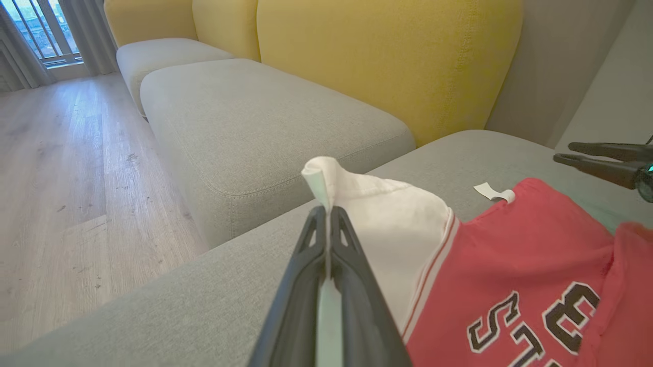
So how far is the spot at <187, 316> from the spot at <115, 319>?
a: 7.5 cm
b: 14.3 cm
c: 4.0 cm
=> a
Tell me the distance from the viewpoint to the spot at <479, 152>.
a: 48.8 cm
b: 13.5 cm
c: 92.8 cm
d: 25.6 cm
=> a
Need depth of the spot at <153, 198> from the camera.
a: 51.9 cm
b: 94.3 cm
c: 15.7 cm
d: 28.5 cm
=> b
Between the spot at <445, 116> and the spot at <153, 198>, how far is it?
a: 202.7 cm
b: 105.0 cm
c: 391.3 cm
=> b
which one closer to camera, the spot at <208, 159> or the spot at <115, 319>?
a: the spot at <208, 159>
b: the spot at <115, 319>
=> b
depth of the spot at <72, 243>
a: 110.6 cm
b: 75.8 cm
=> b
